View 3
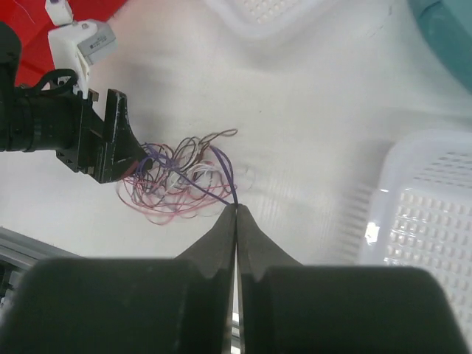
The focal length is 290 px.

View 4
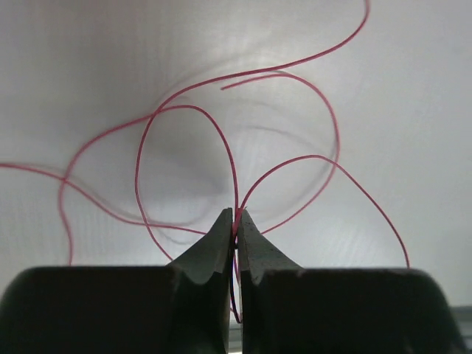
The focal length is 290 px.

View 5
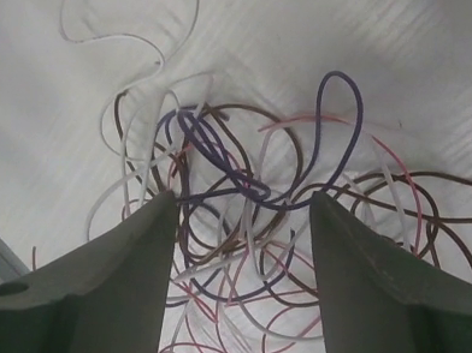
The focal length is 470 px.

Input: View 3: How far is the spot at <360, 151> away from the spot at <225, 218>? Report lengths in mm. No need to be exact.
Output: 302
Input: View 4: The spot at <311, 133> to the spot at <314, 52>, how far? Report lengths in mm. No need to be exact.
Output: 41
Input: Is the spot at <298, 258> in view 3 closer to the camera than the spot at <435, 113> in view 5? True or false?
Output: False.
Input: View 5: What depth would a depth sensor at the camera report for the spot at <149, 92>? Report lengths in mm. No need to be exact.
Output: 226
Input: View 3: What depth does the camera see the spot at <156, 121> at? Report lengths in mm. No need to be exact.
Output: 427
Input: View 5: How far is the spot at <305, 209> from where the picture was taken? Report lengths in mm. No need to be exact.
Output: 218
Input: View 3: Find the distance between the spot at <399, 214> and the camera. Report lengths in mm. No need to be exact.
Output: 335
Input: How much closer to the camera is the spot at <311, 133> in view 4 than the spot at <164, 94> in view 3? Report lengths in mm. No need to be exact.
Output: 275
